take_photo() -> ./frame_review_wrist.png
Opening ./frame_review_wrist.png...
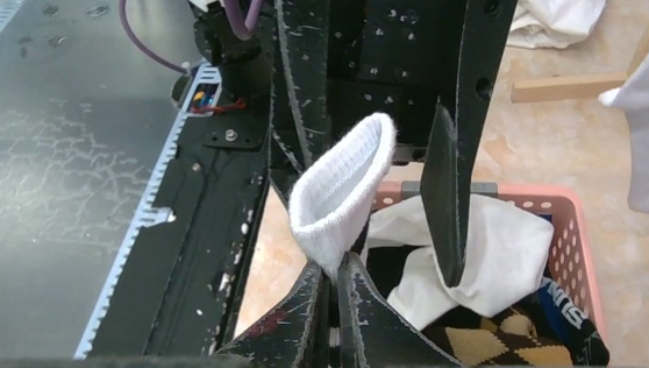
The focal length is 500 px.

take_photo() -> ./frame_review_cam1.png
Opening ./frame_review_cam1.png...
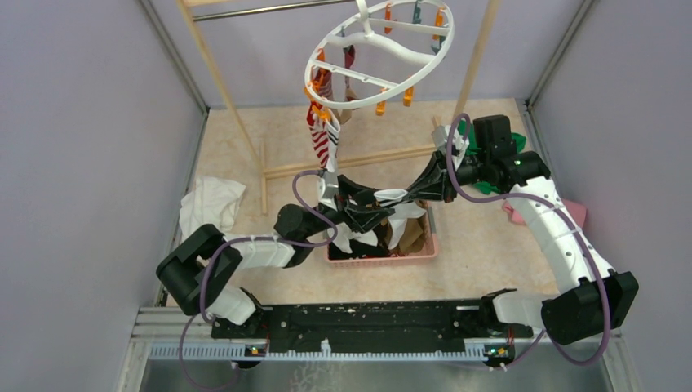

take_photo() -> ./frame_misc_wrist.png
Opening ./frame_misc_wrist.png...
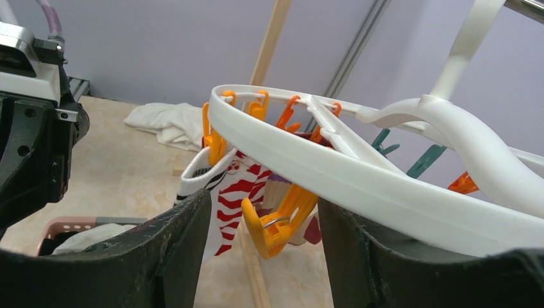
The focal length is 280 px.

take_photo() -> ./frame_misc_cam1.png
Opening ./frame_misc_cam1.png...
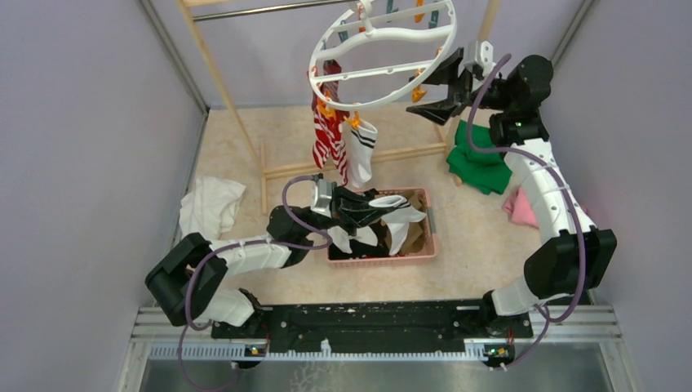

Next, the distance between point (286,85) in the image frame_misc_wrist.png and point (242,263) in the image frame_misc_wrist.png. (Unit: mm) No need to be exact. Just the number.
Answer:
567
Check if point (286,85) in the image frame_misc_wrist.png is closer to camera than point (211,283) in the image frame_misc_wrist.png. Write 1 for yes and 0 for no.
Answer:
0
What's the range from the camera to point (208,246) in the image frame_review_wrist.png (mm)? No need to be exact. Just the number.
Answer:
514
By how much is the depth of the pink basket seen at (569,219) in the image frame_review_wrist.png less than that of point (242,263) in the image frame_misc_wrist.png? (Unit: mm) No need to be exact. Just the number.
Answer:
178
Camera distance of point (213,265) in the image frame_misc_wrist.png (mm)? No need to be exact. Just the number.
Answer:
554
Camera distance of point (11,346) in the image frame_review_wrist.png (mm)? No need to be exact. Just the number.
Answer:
477
